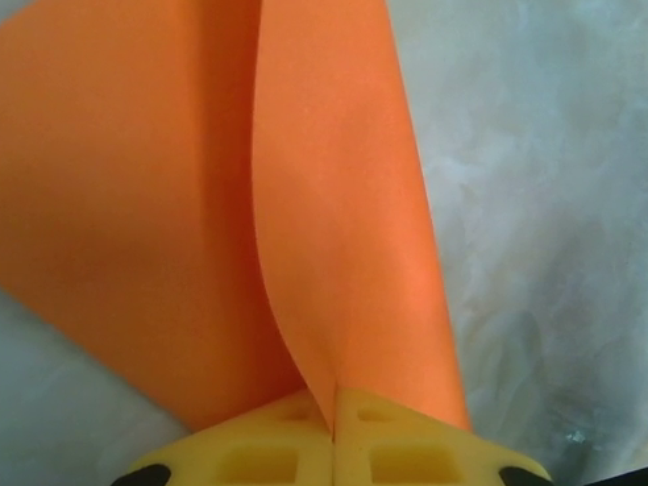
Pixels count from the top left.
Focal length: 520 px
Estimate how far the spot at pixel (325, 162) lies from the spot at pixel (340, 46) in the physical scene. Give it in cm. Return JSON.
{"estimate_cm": 1.9}
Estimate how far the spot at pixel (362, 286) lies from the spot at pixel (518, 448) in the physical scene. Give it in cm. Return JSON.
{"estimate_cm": 7.7}
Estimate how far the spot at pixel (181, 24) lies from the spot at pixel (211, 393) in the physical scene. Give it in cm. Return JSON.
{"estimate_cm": 5.4}
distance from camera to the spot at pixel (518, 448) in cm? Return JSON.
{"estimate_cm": 13.6}
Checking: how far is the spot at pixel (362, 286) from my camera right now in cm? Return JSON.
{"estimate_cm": 9.2}
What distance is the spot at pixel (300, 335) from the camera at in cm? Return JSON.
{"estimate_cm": 8.3}
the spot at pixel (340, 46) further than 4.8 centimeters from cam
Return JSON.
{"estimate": true}
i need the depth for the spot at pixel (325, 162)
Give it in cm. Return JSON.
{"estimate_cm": 8.4}
